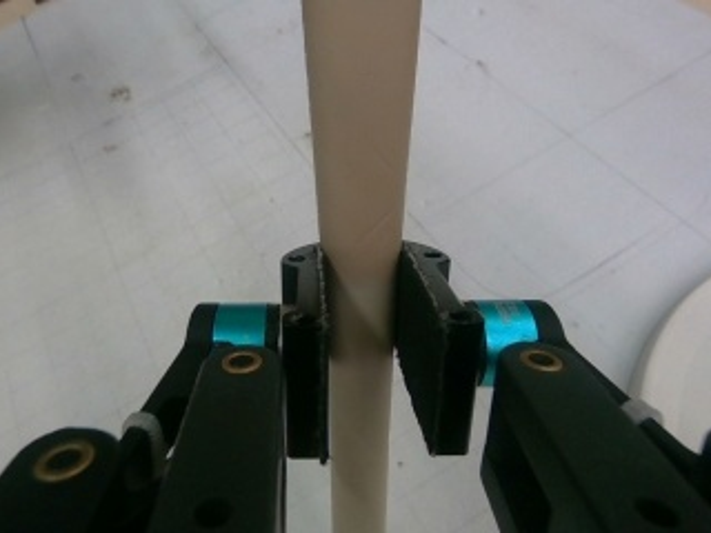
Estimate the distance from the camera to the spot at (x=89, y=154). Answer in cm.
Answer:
31.1 cm
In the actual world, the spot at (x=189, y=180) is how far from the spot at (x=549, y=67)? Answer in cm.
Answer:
23.1 cm
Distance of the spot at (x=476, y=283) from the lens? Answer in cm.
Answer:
23.4 cm
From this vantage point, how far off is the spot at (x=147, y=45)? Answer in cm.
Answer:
36.8 cm
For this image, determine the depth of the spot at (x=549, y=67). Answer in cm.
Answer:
30.5 cm
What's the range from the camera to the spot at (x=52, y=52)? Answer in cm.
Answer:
37.9 cm
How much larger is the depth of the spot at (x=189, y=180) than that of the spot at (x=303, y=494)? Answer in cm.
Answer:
9.6 cm
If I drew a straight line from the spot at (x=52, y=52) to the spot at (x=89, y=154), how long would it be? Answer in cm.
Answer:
14.4 cm
